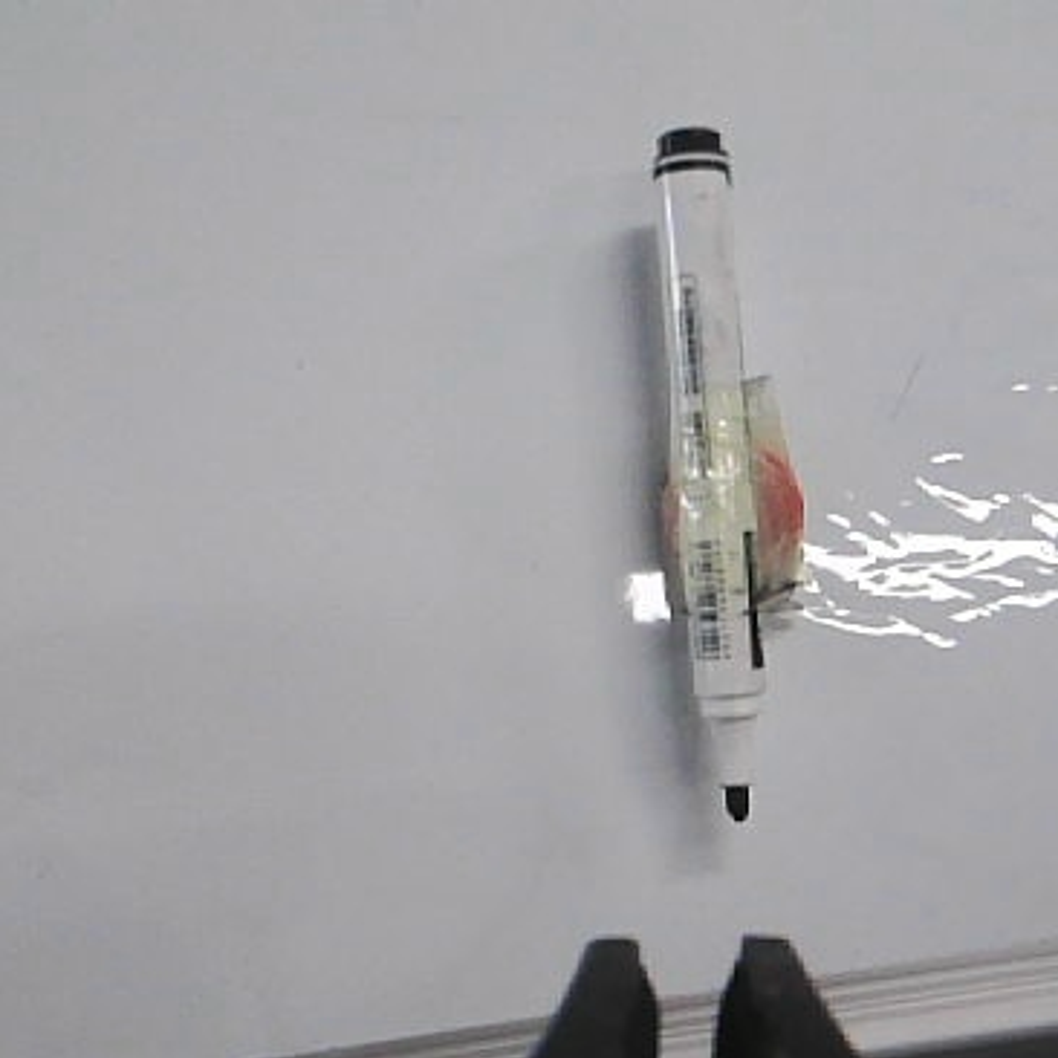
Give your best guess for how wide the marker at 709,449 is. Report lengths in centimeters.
around 1.5 cm
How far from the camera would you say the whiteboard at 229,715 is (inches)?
around 11.4 in
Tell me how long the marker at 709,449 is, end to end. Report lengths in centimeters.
around 13.6 cm
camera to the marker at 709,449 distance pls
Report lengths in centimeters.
around 27.9 cm
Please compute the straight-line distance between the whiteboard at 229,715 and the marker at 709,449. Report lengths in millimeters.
around 111 mm
